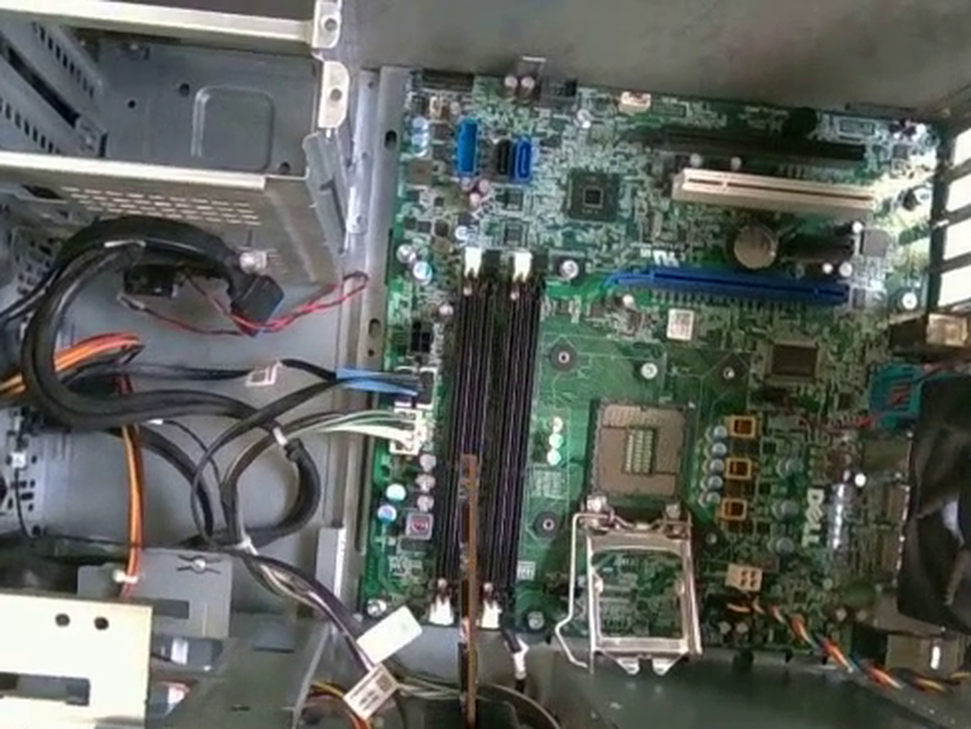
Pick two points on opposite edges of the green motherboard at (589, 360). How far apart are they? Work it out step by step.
True size ~ 23.0 cm
Edge pixels: (386, 343), (907, 388)
Size in the image = sqrt((907 - 386)**2 + (388 - 343)**2) = 523 px
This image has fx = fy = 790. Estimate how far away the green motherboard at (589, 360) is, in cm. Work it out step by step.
Distance from the camera = focal length * true size / size in the image = 790 * 23.0 / 523 = 34.7 cm
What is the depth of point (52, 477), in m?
0.354
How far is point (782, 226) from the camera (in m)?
0.348
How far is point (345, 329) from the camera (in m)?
0.354
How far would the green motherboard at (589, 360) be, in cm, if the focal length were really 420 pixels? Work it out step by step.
Distance from the camera = focal length * true size / size in the image = 420 * 23.0 / 523 = 18.5 cm
